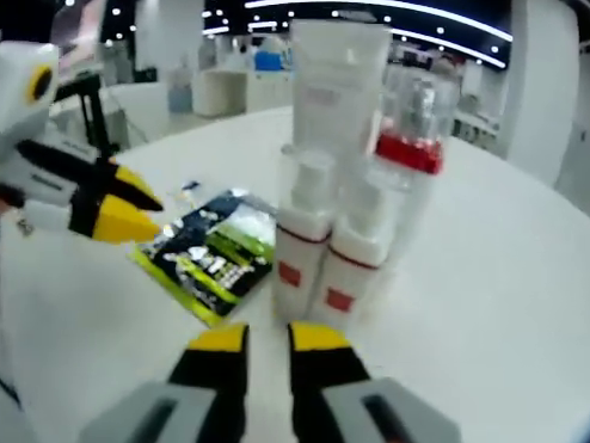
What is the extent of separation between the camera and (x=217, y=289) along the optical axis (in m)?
0.18

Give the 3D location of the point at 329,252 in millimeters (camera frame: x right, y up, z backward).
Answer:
(17, -15, -120)

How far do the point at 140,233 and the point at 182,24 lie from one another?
4.45 metres

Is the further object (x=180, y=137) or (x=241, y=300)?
(x=180, y=137)

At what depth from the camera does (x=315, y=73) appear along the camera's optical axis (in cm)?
12.3

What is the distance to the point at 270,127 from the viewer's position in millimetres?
557

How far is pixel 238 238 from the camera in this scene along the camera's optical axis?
23.4cm

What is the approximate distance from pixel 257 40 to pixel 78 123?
4.09 metres

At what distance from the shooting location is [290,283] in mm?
143

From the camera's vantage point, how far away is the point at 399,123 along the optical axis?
0.11 m

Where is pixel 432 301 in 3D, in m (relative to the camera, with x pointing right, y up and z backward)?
(0.127, -0.073, -0.195)

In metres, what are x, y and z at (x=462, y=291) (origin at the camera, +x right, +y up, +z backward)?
(0.171, -0.071, -0.204)

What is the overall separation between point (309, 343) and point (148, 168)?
378 millimetres

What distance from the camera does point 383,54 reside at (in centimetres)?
10.3

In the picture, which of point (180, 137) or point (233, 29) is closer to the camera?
point (180, 137)

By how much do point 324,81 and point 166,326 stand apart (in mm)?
192

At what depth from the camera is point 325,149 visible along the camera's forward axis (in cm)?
14.0

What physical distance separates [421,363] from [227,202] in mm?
255

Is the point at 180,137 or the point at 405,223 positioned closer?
the point at 405,223

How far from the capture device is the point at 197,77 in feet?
9.26

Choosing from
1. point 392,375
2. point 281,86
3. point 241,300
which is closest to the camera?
point 392,375

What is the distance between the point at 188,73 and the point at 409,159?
420.9 cm

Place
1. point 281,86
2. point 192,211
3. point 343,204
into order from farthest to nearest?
1. point 281,86
2. point 192,211
3. point 343,204
